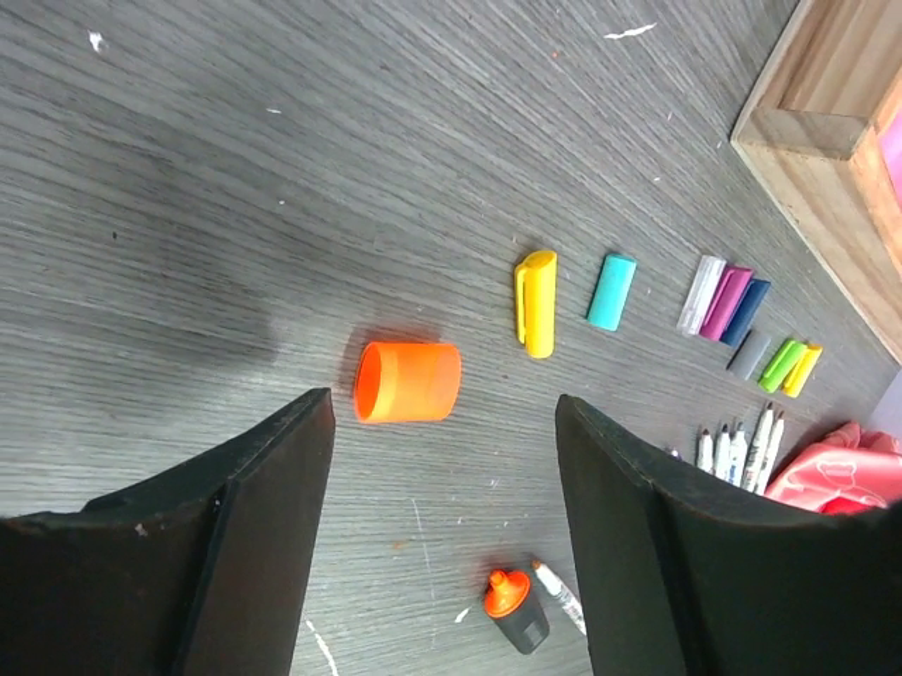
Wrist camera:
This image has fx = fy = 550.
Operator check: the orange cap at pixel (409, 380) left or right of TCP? To line up with the orange cap at pixel (409, 380), the gripper must shift left.
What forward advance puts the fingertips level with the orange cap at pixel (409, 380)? Ignoring sideways offset, the orange cap at pixel (409, 380) is ahead of the fingertips along the approach axis by 18mm.
